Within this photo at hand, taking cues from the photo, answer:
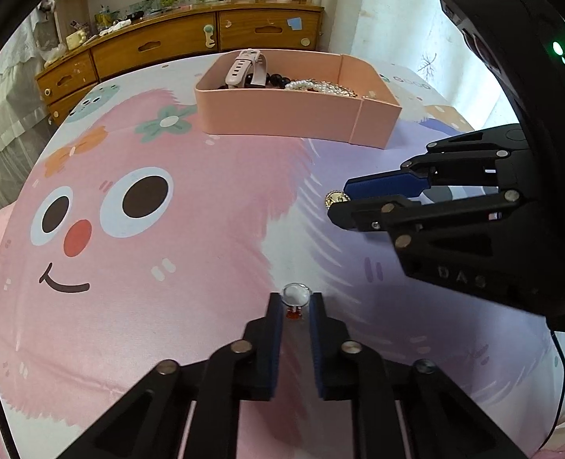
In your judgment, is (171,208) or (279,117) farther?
(279,117)

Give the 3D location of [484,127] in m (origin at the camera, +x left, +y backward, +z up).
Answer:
(-0.311, -0.255, 0.165)

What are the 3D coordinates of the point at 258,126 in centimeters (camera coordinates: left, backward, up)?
(2.1, -19.8, 9.0)

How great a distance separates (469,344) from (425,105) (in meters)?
0.33

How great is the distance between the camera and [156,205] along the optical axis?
0.528ft

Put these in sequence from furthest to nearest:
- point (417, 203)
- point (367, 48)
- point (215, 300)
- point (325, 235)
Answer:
point (367, 48), point (325, 235), point (215, 300), point (417, 203)

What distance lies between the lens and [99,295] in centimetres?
12.2

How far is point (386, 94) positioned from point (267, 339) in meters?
0.23

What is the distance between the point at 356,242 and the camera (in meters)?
0.15

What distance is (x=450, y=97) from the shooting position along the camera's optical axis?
12.31 inches

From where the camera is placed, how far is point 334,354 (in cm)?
7.6

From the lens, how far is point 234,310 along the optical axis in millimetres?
126

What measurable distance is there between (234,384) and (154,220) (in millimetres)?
131

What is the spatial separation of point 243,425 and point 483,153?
19.2 cm

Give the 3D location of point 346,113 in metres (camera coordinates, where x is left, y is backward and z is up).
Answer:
(-0.052, -0.180, 0.097)

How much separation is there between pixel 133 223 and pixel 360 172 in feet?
0.59

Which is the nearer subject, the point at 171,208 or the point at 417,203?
the point at 417,203

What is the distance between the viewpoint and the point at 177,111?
0.754ft

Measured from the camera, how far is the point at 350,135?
0.20 m

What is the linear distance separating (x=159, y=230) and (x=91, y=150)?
0.549 ft

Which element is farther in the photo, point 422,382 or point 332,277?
point 332,277

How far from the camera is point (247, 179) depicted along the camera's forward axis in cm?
17.6

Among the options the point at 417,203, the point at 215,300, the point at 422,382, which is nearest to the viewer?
the point at 422,382
